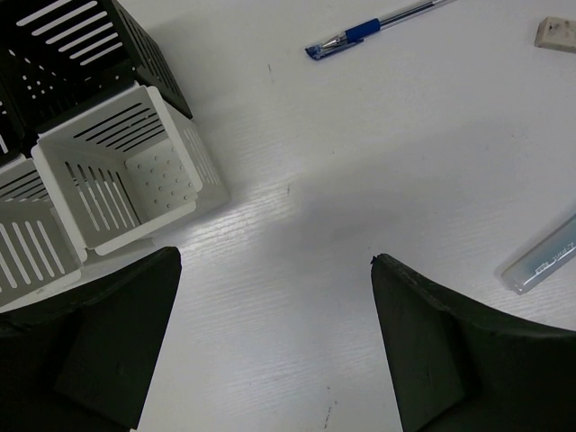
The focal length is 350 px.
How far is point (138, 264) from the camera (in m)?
0.121
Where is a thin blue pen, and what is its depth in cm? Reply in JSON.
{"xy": [353, 36], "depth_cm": 29.5}
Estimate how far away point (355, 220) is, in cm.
31.0
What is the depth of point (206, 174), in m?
0.248
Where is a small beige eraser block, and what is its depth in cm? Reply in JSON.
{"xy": [556, 31], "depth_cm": 28.6}
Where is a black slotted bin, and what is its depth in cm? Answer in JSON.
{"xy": [70, 53], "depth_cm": 27.2}
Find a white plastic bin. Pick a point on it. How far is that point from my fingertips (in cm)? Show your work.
Where the fingertips would meet: pixel (273, 258), depth ≈ 14.9 cm
White plastic bin: pixel (127, 168), depth ≈ 31.5 cm
Forward = object depth - fingertip depth = 31.5 - 14.9 = 16.6 cm
Right of the fingertips ≈ -13.8 cm
Down from the fingertips ≈ -6.2 cm
Straight-line distance = √(forward² + right² + down²) = √(16.6² + (-13.8)² + (-6.2)²) = 22.5 cm
